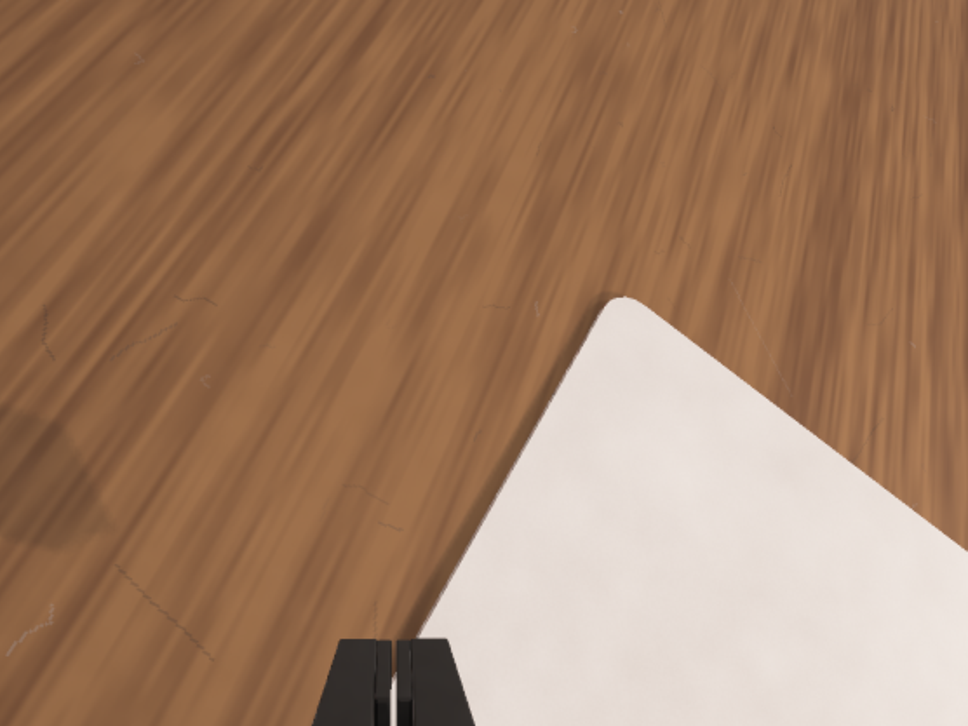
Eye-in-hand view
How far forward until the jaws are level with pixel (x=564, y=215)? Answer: 5.2 inches
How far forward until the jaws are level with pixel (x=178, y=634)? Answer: 1.3 inches
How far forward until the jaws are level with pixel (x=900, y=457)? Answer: 5.1 inches
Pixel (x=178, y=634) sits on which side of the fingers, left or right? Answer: left
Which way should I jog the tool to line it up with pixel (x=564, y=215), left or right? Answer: right
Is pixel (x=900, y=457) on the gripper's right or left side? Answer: right
